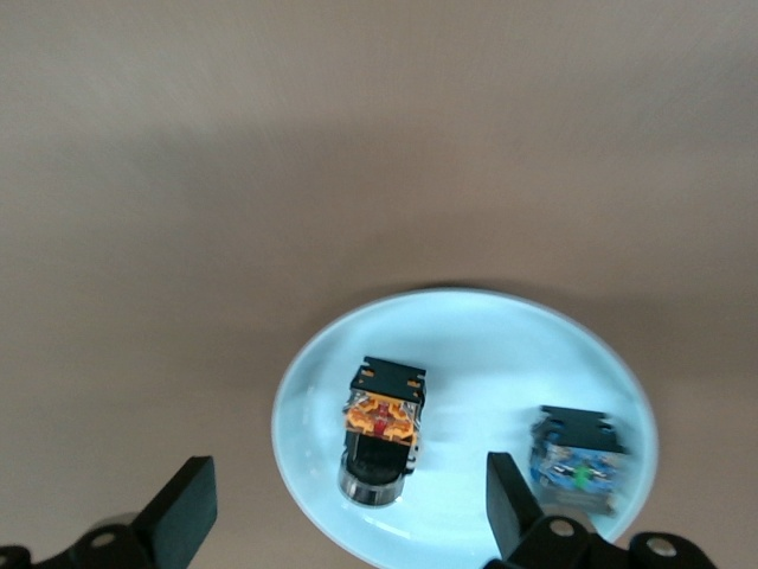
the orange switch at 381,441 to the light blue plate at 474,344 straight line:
6.4 cm
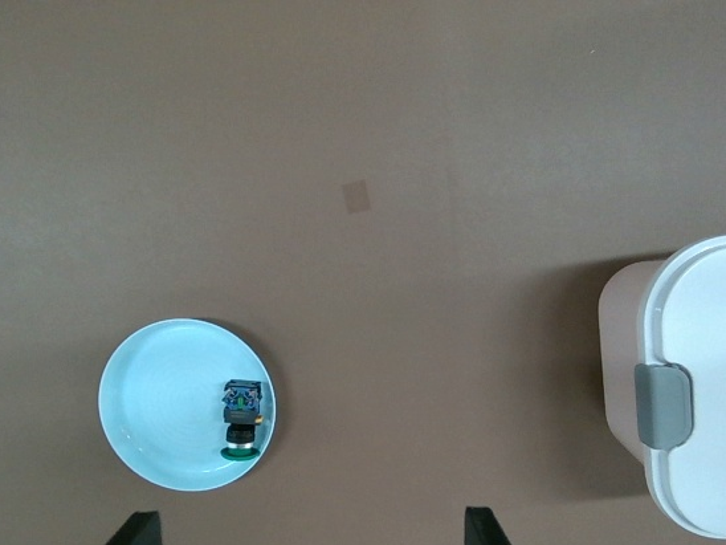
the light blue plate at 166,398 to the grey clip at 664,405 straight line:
46.2 cm
